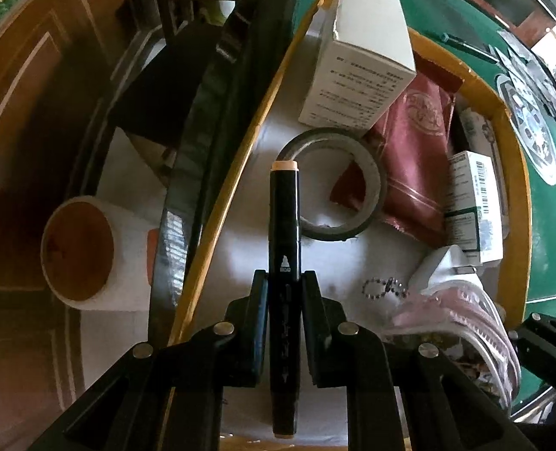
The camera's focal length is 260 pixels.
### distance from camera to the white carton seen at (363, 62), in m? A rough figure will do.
0.10 m

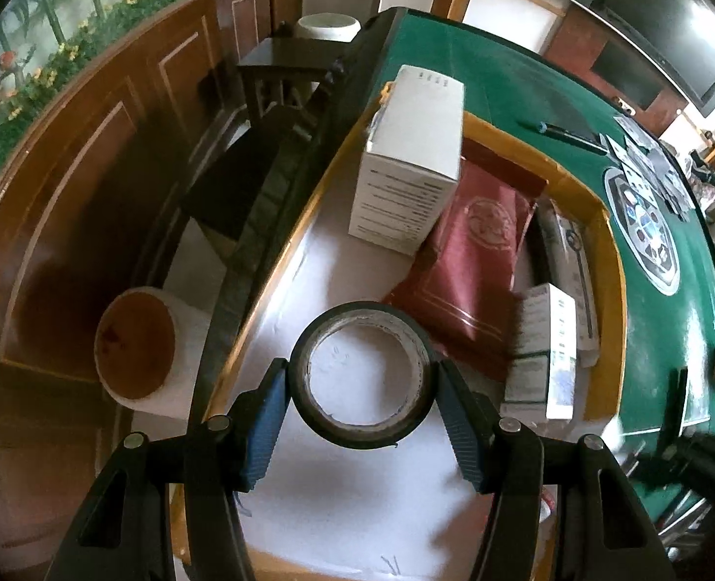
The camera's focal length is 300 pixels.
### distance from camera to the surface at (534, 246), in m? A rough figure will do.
0.20 m

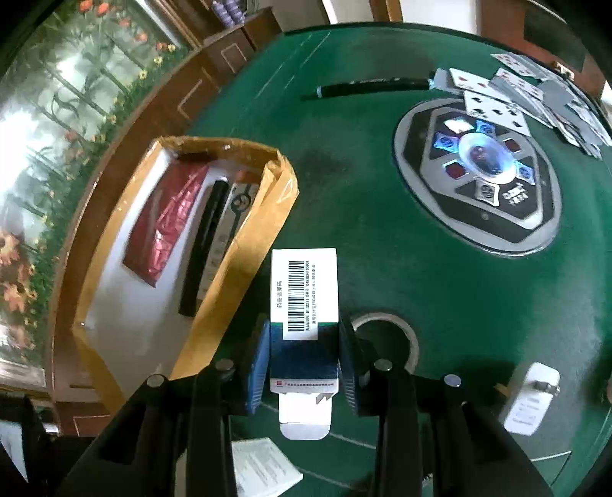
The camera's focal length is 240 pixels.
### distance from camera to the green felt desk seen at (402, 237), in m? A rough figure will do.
0.17 m

